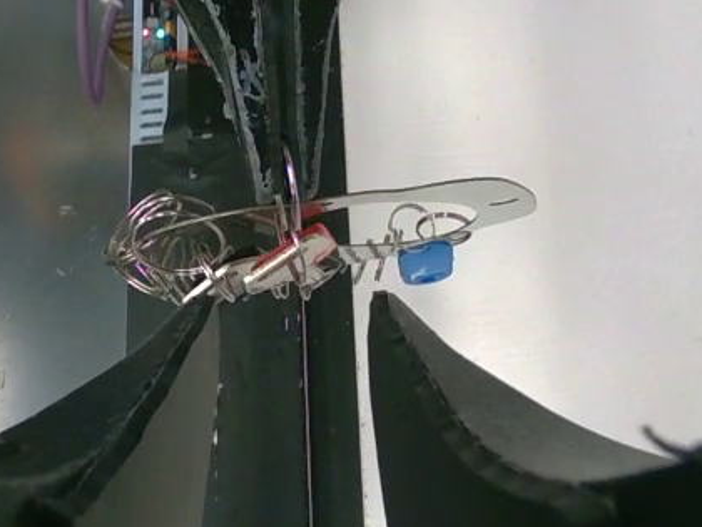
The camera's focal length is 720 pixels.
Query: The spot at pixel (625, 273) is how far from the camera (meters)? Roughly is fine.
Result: Approx. 0.49m.
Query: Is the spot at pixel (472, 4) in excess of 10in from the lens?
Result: Yes.
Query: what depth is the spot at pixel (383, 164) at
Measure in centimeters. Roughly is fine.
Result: Approx. 52cm.
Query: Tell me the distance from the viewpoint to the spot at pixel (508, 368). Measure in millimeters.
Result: Approx. 490mm.
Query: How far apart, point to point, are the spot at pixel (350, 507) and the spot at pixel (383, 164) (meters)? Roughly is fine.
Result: Approx. 0.24m.
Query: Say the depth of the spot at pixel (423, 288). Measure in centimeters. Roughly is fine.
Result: Approx. 50cm.
